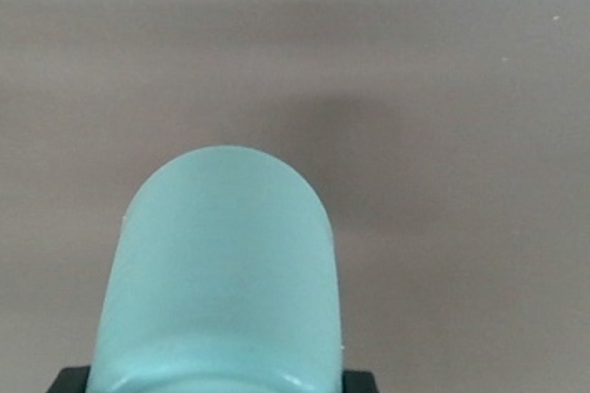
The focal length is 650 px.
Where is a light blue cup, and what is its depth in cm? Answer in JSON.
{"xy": [214, 390], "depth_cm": 12.7}
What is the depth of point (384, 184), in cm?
41.0
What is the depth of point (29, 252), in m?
0.451
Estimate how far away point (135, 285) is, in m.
0.150
